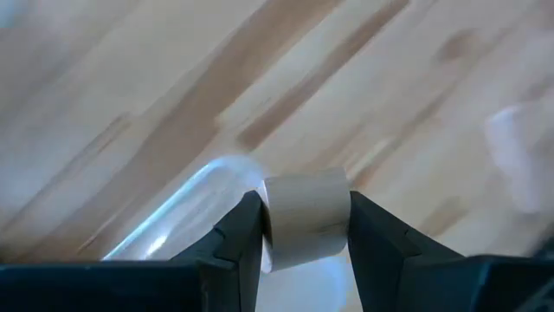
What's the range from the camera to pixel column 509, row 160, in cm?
It's 31.0 centimetres away.
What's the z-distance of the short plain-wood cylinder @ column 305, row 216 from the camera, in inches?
The camera is 3.7 inches from the short plain-wood cylinder @ column 305, row 216.
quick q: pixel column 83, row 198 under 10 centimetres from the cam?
no
